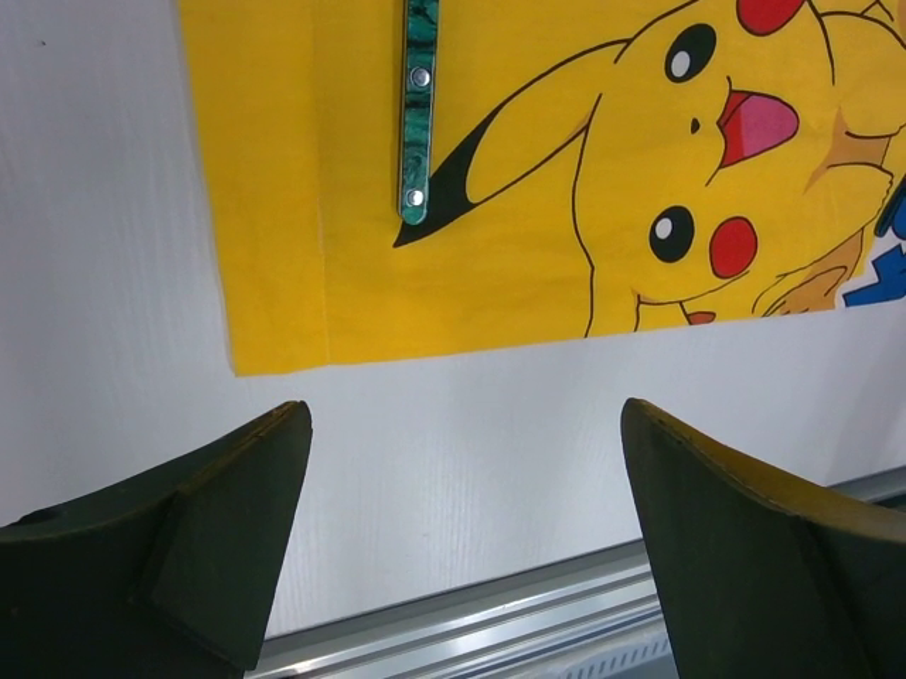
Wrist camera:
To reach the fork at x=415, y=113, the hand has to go left.
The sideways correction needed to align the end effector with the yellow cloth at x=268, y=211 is 77 millimetres left.
